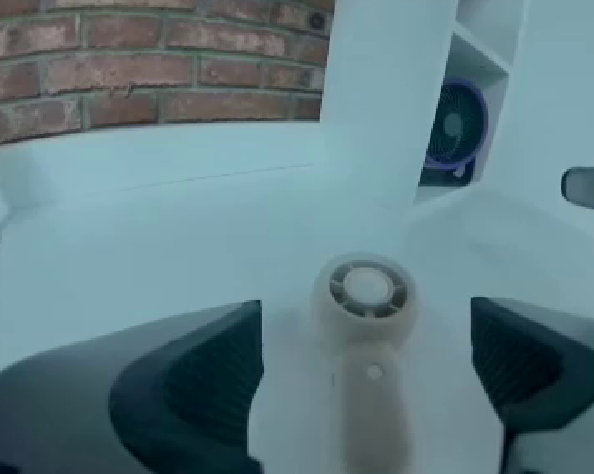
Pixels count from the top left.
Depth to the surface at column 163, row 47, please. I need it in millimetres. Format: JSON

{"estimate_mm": 329}

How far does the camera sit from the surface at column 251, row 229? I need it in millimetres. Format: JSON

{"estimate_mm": 303}

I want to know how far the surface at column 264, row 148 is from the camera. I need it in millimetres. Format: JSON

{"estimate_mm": 419}

